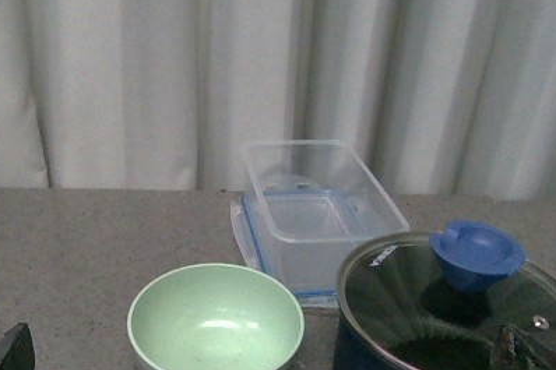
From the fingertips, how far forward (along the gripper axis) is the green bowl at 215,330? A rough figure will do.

roughly 0.29 m

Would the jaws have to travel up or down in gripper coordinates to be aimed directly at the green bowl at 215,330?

down

